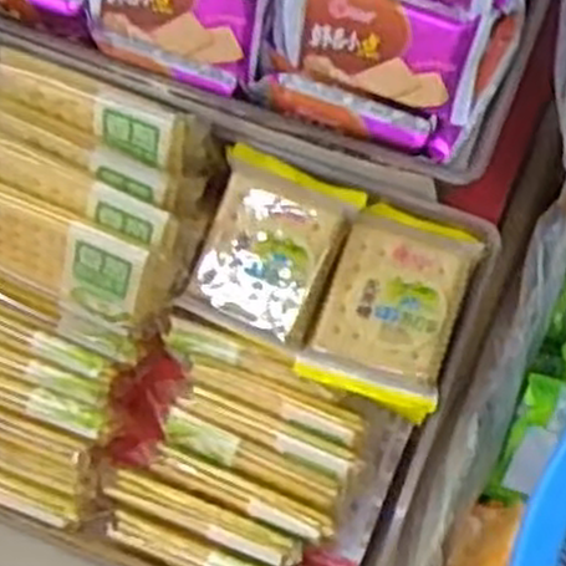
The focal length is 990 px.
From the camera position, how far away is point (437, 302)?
20.65 inches

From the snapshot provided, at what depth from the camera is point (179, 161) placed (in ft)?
1.74

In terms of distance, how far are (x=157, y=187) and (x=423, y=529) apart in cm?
23.1

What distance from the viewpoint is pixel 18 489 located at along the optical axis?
558 mm

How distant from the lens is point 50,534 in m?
0.55

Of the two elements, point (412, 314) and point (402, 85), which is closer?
point (402, 85)

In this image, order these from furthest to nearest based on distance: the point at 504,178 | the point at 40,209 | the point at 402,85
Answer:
the point at 504,178 > the point at 40,209 > the point at 402,85

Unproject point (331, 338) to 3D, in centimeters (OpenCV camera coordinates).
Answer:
(2.6, 3.0, 53.1)

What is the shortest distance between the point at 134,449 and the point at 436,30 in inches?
11.12

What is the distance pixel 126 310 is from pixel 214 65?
0.14 meters

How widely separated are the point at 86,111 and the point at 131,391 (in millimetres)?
154

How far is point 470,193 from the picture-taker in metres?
0.58

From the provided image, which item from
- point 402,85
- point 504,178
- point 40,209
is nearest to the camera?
point 402,85

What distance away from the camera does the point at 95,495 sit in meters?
0.55

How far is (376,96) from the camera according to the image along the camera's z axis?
45.3 cm

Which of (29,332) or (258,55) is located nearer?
(258,55)

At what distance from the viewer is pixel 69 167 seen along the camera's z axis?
526 mm

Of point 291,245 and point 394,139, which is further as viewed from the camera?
point 291,245

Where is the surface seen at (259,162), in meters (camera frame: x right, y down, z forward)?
(-0.012, -0.065, 0.541)

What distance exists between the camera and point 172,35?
47.2 centimetres

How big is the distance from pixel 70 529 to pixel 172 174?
0.20m

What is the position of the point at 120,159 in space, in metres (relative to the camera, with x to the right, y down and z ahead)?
(-0.084, -0.064, 0.524)

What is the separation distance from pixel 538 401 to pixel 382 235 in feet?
0.40
